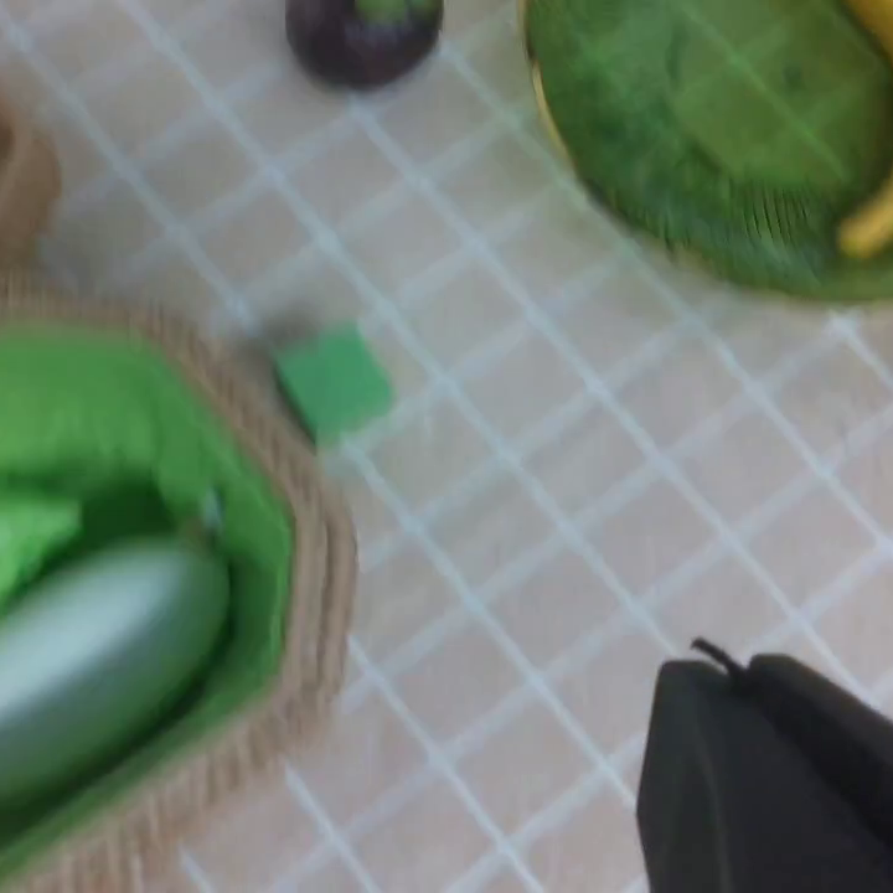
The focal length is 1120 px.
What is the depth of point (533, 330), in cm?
45.8
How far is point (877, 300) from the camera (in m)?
0.427
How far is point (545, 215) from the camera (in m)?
0.470
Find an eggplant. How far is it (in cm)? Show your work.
Pixel: (360, 39)
Opposite edges: (290, 45), (435, 45)
Size in the image = 435 - 290 = 145 px
True size ≈ 6.0 cm
Depth = focal length * true size / size in the image = 1120 * 6.0 / 145 = 46.3 cm
